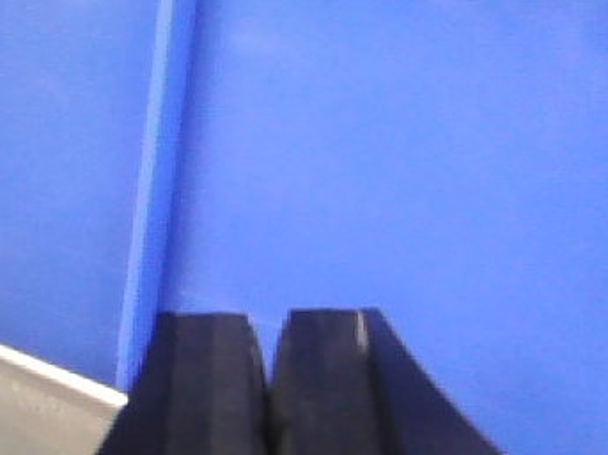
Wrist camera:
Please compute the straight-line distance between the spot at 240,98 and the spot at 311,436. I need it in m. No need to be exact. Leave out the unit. 0.12
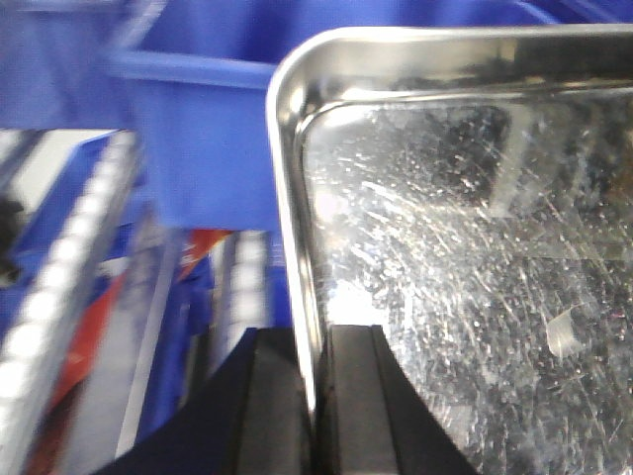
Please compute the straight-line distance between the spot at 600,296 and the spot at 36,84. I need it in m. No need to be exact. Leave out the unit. 0.64
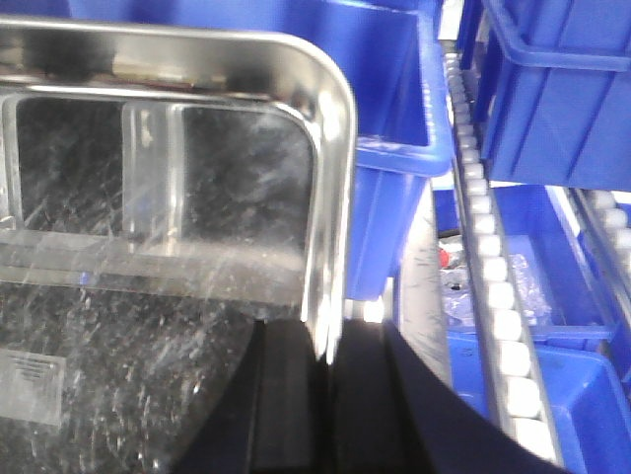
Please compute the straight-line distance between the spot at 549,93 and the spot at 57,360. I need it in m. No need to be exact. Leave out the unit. 0.54
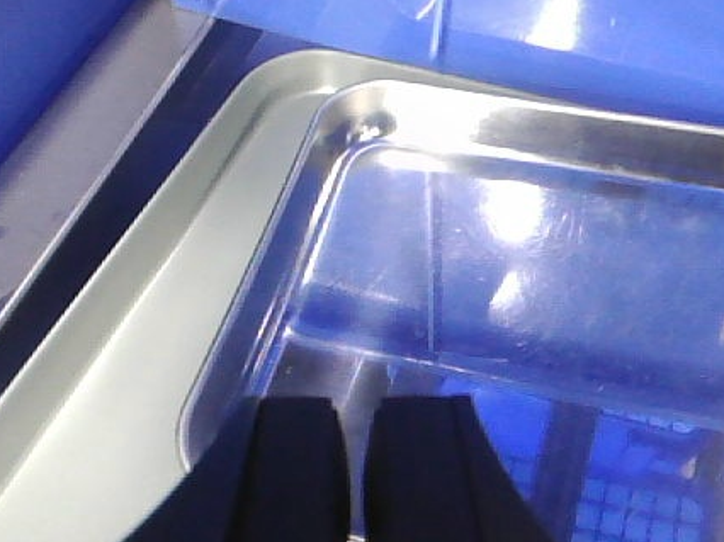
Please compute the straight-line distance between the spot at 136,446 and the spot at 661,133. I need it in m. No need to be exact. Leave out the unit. 0.23
